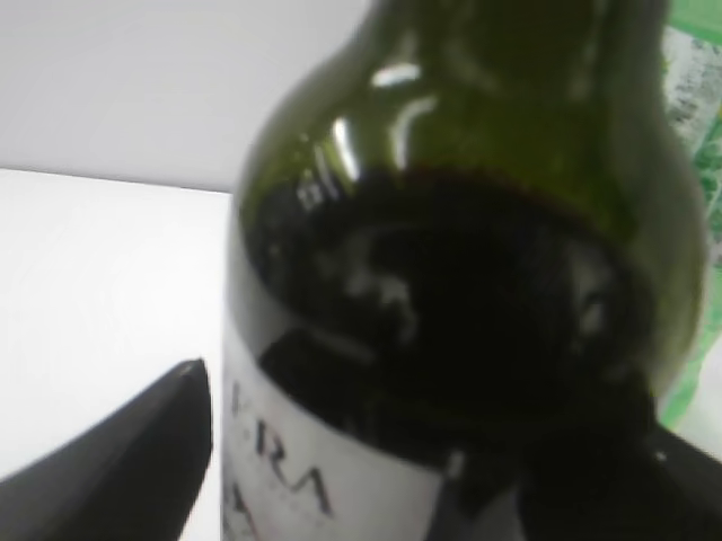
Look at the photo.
How far is the point at column 211, row 80 from me, looking through this camera?
(1) 16.0 centimeters (2) 32.9 centimeters
Answer:
(2) 32.9 centimeters
I'm wondering how far the point at column 147, row 23 is from the point at column 315, row 33.
(1) 14.0 centimeters (2) 6.1 centimeters (3) 21.2 centimeters (4) 9.3 centimeters
Answer:
(4) 9.3 centimeters
Could you estimate how far the point at column 95, row 145 is from the camera?
(1) 34.5 centimeters (2) 16.8 centimeters
Answer:
(1) 34.5 centimeters
How far away does the point at column 592, row 488 sit from the point where this was shot?
(1) 9.3 centimeters (2) 3.1 centimeters (3) 4.5 centimeters (4) 6.5 centimeters
Answer:
(1) 9.3 centimeters
whats closer to the camera the point at column 315, row 33 or the point at column 73, row 285
(1) the point at column 315, row 33 (2) the point at column 73, row 285
Answer:
(2) the point at column 73, row 285
How far away from the viewer does the point at column 64, row 28 sit?
(1) 55.5 centimeters (2) 30.9 centimeters
Answer:
(2) 30.9 centimeters
I want to know how far the point at column 147, row 23 is from the camera.
(1) 30.9 centimeters (2) 53.9 centimeters
Answer:
(1) 30.9 centimeters
